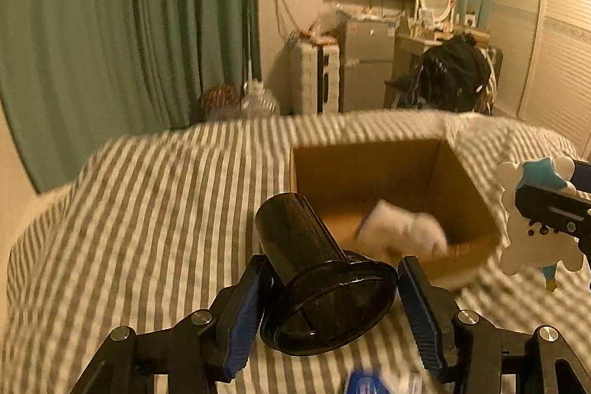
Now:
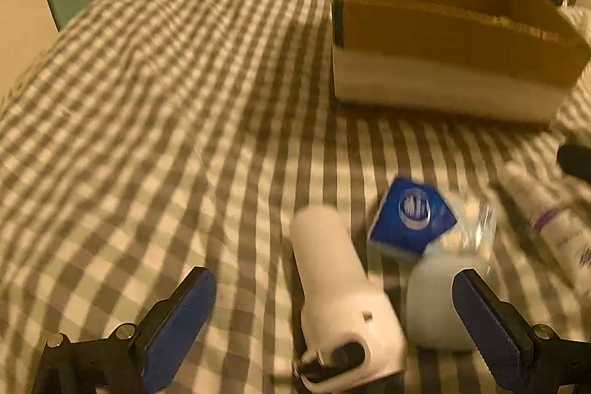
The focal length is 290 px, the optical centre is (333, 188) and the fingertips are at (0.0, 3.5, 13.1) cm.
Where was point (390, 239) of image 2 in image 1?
out of view
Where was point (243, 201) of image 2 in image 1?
out of view
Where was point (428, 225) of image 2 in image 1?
out of view
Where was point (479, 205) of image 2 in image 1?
[409, 381]
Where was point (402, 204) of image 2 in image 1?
[358, 391]
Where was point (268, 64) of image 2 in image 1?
[237, 268]
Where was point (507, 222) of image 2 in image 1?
[430, 381]
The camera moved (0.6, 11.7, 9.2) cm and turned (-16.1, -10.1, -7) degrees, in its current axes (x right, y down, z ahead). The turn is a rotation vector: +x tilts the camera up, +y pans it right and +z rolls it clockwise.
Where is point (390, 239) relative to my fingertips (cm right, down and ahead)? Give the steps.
Same point in image 1: out of view, so can't triangulate
Estimated depth ≈ 15.6 cm
Right of the camera = (x − centre x) × depth ÷ focal length = (390 − 333) × 15.6 ÷ 290 = 3.1 cm
Down from the camera = (y − centre y) × depth ÷ focal length = (239 − 188) × 15.6 ÷ 290 = 2.7 cm
From the fingertips = (right, down, depth) − fingertips = (3.1, 2.7, 15.6) − (0.0, 3.5, 13.1) = (3.1, -0.8, 2.5) cm
Between the fingers? no
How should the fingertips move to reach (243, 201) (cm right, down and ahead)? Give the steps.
Same point in image 1: out of view, so can't triangulate
Estimated depth ≈ 17.0 cm
Right of the camera = (x − centre x) × depth ÷ focal length = (243 − 333) × 17.0 ÷ 290 = -5.3 cm
Down from the camera = (y − centre y) × depth ÷ focal length = (201 − 188) × 17.0 ÷ 290 = 0.8 cm
From the fingertips = (right, down, depth) − fingertips = (-5.3, 0.8, 17.0) − (0.0, 3.5, 13.1) = (-5.3, -2.7, 3.9) cm
Between the fingers? no
